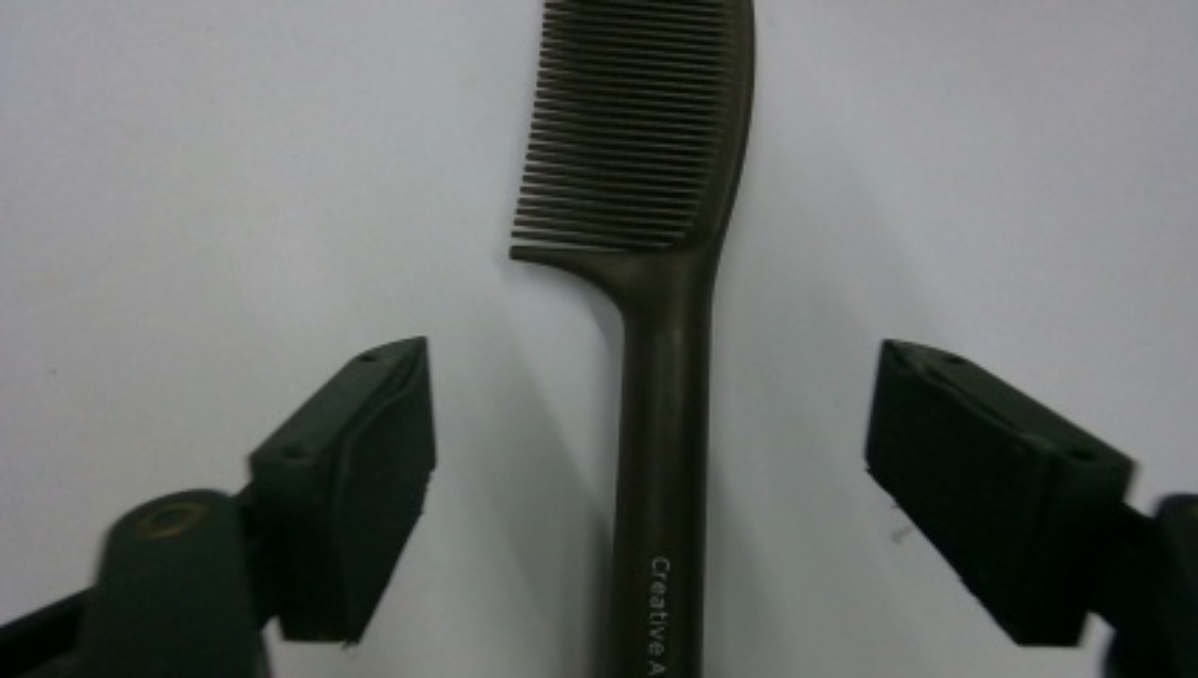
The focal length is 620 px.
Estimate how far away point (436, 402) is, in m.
0.132
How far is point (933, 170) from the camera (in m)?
0.154
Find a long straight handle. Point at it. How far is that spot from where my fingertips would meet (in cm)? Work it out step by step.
Where the fingertips would meet: at (646, 374), depth ≈ 11.2 cm
Long straight handle: at (654, 639), depth ≈ 11.7 cm
Ahead = object depth - fingertip depth = 11.7 - 11.2 = 0.5 cm
Right of the fingertips ≈ 0.2 cm
Down from the fingertips ≈ 5.1 cm
Total distance = √(ahead² + right² + down²) = √(0.5² + 0.2² + 5.1²) = 5.1 cm
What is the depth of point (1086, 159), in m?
0.159
